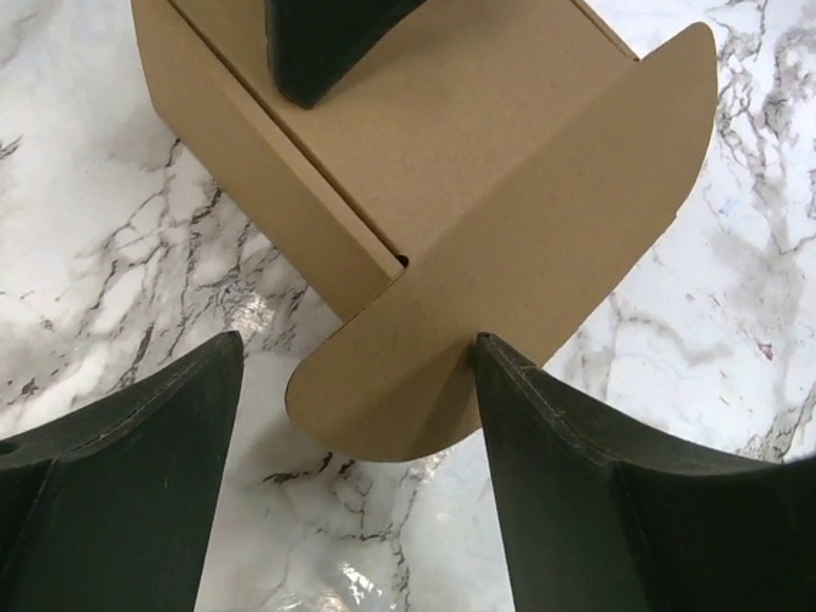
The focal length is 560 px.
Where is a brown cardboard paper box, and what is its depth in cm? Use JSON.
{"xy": [480, 183], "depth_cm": 14.5}
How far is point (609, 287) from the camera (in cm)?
17.4
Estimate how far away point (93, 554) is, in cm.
7.3
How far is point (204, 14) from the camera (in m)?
0.138
